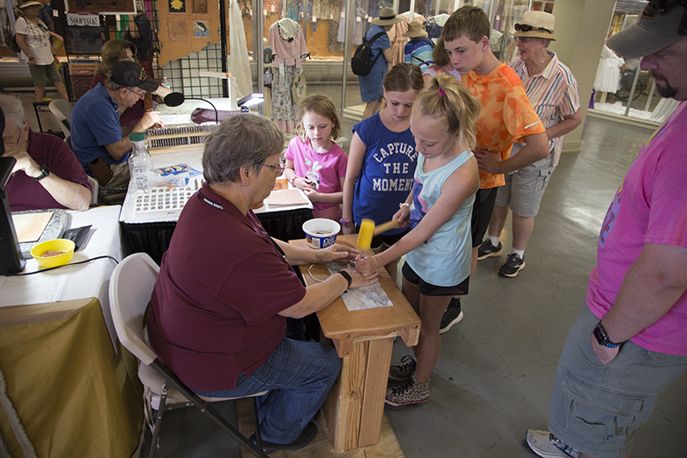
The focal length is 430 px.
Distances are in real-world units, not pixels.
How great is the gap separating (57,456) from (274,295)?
996 millimetres

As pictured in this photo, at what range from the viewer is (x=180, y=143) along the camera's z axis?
2.99m

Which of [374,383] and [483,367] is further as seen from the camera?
[483,367]

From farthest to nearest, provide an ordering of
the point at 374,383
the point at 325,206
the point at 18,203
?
1. the point at 325,206
2. the point at 18,203
3. the point at 374,383

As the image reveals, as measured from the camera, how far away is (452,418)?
1.99 meters

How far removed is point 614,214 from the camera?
1284 mm

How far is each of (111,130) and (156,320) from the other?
187 centimetres

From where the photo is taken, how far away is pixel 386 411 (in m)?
1.99

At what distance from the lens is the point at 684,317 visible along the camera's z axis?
3.79ft

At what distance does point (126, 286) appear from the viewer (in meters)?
1.41

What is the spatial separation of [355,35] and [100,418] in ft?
21.7

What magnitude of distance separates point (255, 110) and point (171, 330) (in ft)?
10.4

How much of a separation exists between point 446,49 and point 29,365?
2.08 meters

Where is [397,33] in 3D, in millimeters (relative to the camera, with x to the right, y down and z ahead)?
(690, -2508, 5473)

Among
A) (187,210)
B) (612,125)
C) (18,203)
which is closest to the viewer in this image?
(187,210)

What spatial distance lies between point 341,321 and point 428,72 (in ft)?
5.78

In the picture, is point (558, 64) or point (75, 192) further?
point (558, 64)

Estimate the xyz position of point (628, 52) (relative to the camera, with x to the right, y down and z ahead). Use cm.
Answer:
(73, -45, 108)

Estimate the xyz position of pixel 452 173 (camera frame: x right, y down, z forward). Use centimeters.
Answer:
(40, -20, 155)

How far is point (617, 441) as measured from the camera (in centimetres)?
138

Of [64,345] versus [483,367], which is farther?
[483,367]

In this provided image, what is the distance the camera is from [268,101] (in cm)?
576

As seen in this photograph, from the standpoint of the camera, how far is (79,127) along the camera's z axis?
8.88 feet
